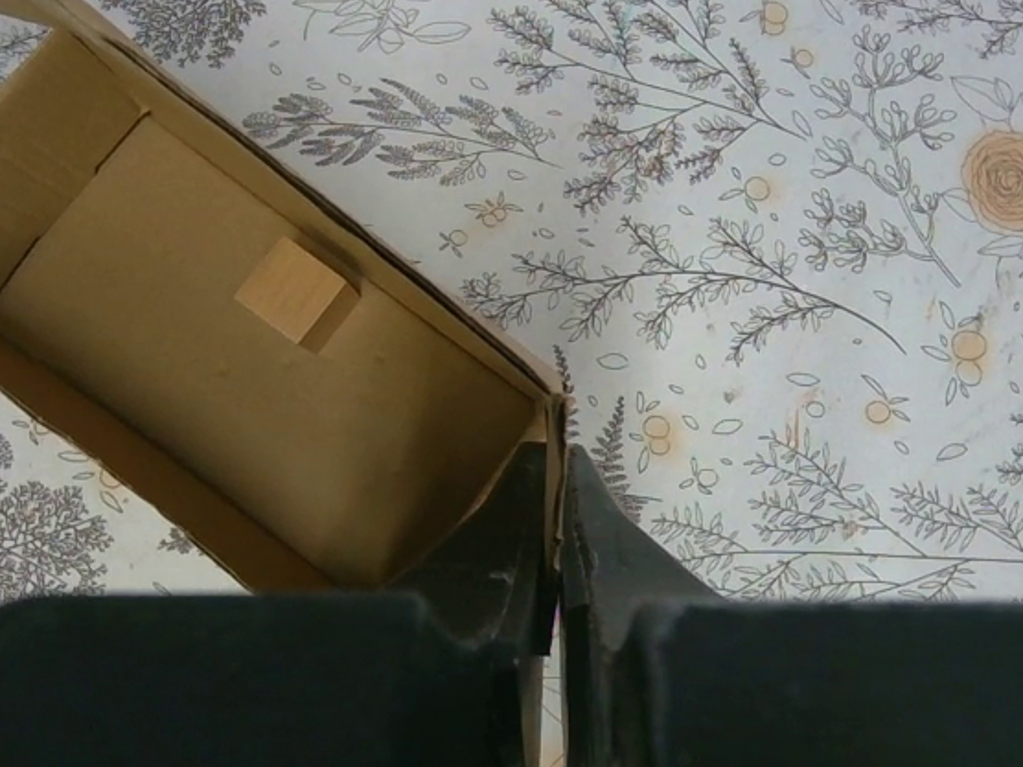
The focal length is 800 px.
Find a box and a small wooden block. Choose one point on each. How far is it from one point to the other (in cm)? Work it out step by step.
Box: at (103, 252), depth ≈ 26.2 cm
Small wooden block: at (298, 295), depth ≈ 24.5 cm
Difference in the image plane ≈ 7.2 cm
Depth difference = 26.2 - 24.5 = 1.7 cm
Straight-line distance = sqrt(difference in the image plane^2 + depth difference^2) = sqrt(7.2^2 + 1.7^2) = 7.4 cm
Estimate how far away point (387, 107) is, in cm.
28.3
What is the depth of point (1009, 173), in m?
0.293
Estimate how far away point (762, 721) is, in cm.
3.1
